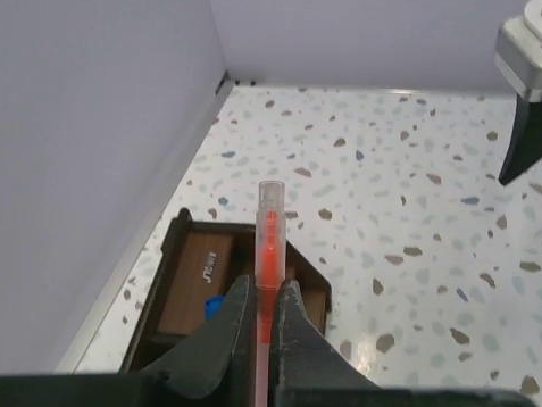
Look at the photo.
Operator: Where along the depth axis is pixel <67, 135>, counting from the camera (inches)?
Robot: 18.5 inches, roughly.
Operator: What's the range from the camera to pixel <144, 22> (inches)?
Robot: About 22.6 inches from the camera.
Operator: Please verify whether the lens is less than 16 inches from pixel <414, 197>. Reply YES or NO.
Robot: NO
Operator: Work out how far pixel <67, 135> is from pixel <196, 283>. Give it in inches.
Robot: Roughly 9.4 inches.
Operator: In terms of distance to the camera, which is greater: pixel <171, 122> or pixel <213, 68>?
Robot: My answer is pixel <213, 68>.
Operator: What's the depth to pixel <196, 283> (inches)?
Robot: Close to 13.5 inches.
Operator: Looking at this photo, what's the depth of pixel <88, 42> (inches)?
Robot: 19.1 inches.
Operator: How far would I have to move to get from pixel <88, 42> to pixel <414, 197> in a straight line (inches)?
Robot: Roughly 16.0 inches in a straight line.
